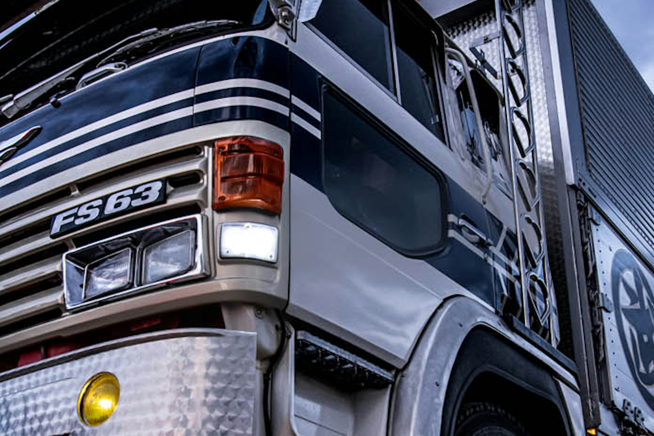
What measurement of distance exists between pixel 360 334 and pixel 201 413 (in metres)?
0.73

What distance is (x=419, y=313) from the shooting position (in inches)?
115

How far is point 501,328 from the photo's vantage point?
10.7 ft

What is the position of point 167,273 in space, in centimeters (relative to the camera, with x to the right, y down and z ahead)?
(-41, 14, 233)

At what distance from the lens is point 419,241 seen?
3155 millimetres

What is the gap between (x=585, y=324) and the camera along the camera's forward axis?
14.4ft

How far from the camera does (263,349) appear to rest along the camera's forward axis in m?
2.28

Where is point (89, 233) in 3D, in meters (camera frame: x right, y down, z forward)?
(-0.65, 0.04, 2.50)

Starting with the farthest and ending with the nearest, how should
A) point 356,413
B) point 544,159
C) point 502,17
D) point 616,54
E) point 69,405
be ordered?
point 616,54
point 544,159
point 502,17
point 356,413
point 69,405

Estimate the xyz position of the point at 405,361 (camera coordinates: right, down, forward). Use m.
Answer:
(0.24, 0.45, 2.75)

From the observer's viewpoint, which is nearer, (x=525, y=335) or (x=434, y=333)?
(x=434, y=333)

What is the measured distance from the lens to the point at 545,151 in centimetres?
494

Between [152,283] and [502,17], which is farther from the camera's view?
[502,17]

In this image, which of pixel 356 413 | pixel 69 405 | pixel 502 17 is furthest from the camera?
pixel 502 17

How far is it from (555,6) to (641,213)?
1.44 m

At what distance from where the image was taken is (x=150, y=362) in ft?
6.86

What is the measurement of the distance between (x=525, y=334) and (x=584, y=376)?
883mm

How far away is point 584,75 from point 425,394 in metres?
3.36

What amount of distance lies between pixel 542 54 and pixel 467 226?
198 centimetres

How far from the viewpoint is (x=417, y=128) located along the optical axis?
3.48 metres

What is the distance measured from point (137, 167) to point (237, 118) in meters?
0.31

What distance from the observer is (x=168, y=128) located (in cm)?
257

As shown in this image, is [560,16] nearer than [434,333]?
No
